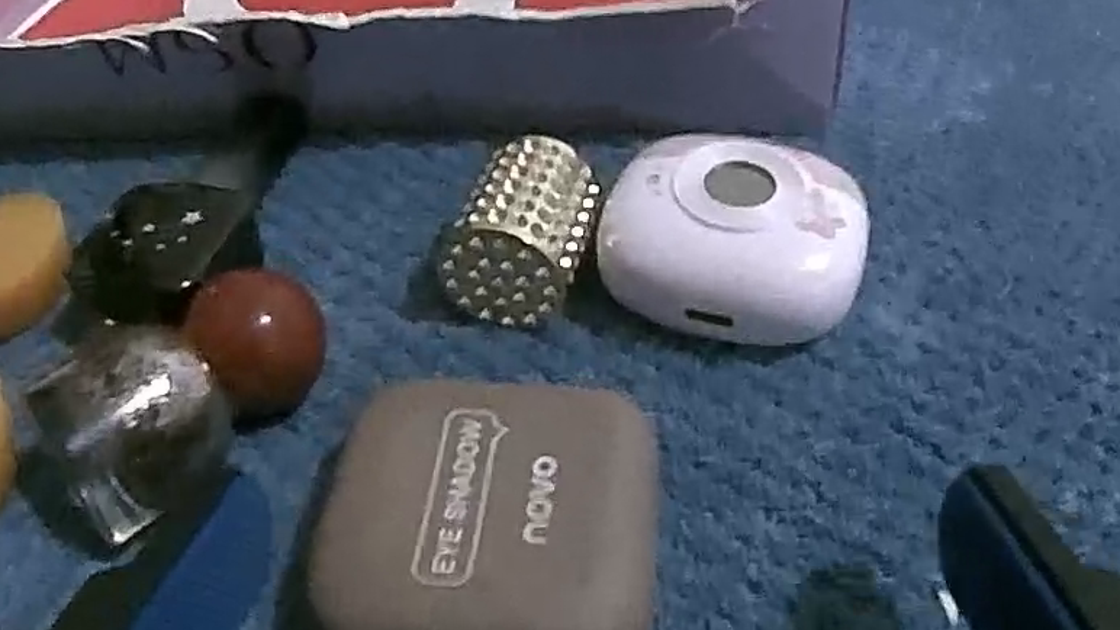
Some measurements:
[request] To reach the studded cylinder, does the red ball need to go left or right, judging by the image?
[reply] right
[request] Is the studded cylinder narrower than a width of 3.9 centimetres? True or false?
[reply] true
